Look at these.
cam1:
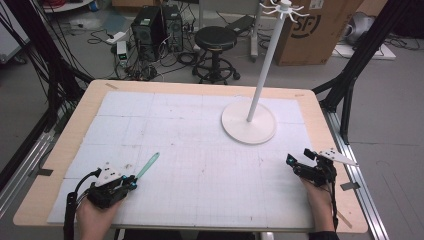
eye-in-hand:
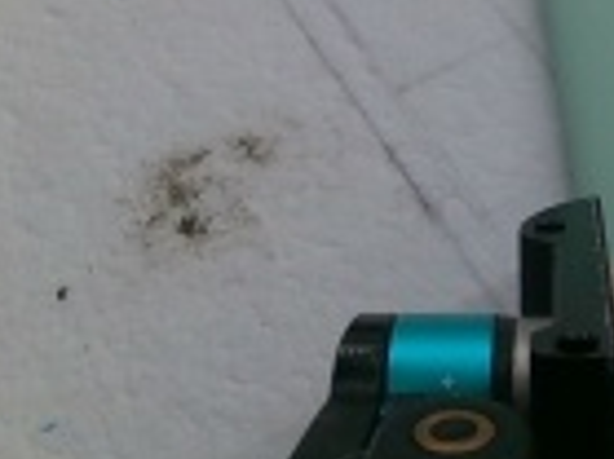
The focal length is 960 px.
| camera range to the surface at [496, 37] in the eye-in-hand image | 13.8 centimetres. |
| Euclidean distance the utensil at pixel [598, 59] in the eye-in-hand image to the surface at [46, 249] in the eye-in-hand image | 7.6 centimetres. |
